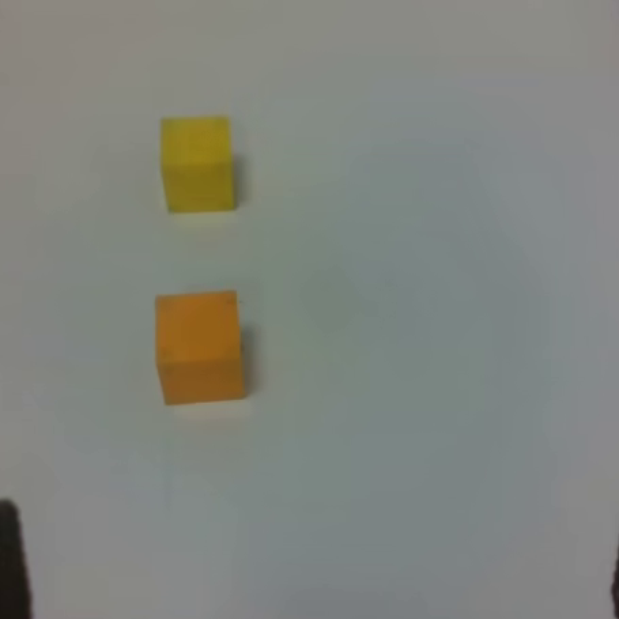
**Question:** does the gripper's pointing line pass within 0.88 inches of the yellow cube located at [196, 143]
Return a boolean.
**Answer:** False

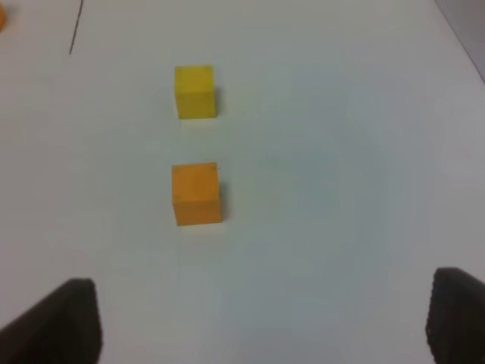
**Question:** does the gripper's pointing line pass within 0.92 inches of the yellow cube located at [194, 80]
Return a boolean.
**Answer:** False

